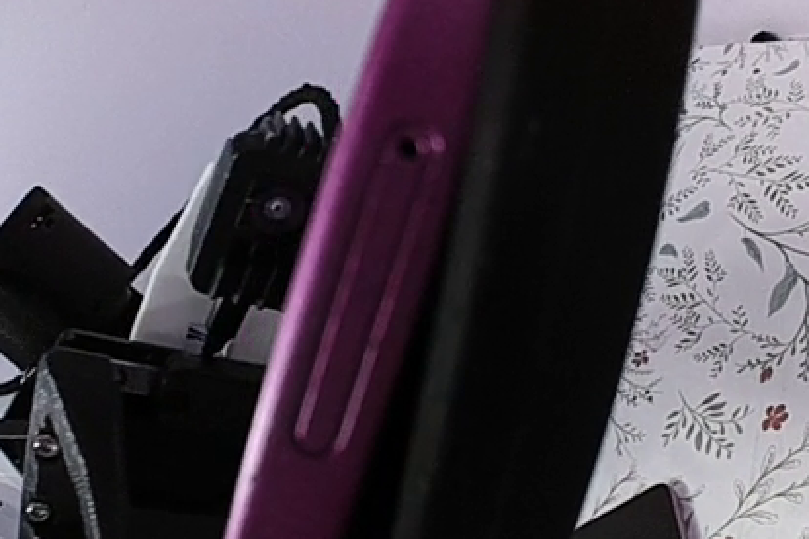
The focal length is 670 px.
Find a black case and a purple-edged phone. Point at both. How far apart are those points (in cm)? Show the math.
Black case: at (552, 235), depth ≈ 4.6 cm
Purple-edged phone: at (383, 206), depth ≈ 4.9 cm
Difference across the image ≈ 1.2 cm
Depth difference = 4.9 - 4.6 = 0.3 cm
Straight-line distance = √(difference across the image² + depth difference²) = √(1.2² + 0.3²) = 1.2 cm
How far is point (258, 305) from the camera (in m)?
0.198
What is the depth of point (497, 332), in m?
0.048
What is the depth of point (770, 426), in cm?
33.2
